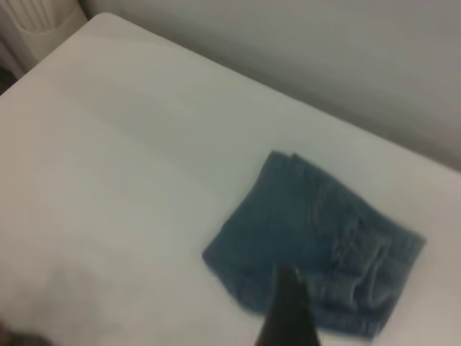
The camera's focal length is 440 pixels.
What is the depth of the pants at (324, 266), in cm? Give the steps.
Actual size ~ 26.2 cm
Endpoints: (237, 208), (392, 312)
Size in pixels = sqrt((392 - 237)**2 + (312 - 208)**2) = 187 px
Distance from the camera = focal length * actual size / size in pixels = 440 * 26.2 / 187 = 61.6 cm
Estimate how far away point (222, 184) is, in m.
0.732
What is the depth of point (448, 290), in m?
0.604
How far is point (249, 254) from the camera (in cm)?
64.6
